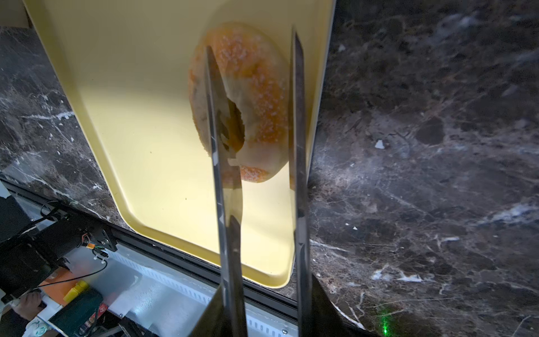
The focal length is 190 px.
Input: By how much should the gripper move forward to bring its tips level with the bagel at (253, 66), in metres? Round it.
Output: 0.05m
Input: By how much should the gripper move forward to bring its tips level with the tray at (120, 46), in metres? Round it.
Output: 0.13m
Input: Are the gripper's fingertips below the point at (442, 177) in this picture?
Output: yes
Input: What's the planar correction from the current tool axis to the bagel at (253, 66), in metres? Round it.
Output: 0.01m left; 0.09m up
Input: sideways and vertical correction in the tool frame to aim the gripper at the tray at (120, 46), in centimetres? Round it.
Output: 13cm left; 11cm up
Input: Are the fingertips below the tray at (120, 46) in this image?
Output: yes
